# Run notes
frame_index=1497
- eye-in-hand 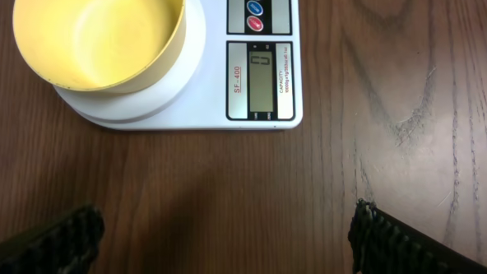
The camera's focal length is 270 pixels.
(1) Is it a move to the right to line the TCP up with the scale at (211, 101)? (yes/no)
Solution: No
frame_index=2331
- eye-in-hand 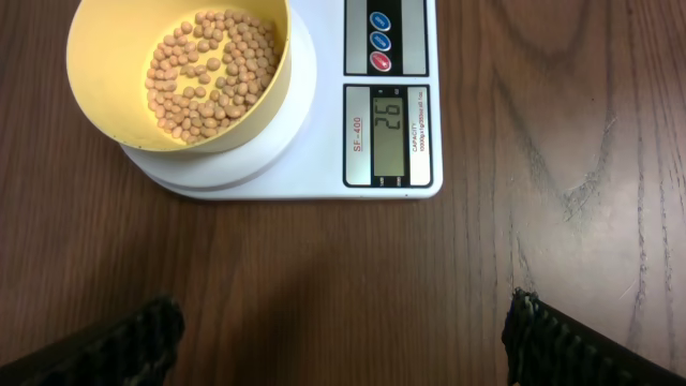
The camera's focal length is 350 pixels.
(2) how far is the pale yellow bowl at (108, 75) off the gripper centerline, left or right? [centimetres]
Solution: left by 13
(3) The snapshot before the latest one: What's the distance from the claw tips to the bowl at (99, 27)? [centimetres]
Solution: 20
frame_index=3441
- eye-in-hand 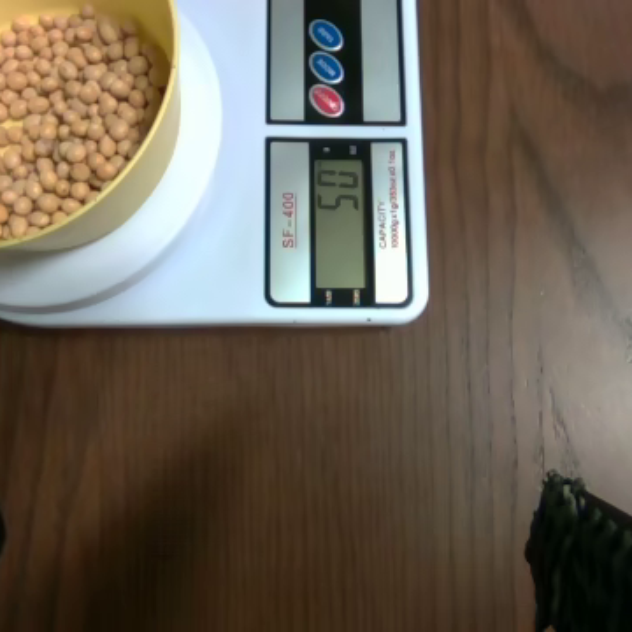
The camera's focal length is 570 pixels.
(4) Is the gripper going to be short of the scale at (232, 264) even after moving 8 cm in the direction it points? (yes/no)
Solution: Yes
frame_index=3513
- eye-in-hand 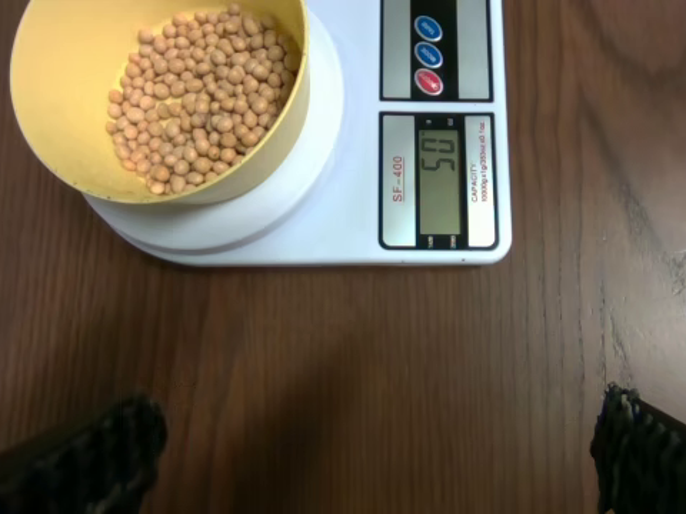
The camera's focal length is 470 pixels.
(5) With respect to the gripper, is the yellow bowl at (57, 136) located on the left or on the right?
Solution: left
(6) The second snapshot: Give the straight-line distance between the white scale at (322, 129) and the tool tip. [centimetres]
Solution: 15
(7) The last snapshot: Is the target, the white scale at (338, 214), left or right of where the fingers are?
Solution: left
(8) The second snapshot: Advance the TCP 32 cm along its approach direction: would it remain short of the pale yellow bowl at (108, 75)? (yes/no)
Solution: No
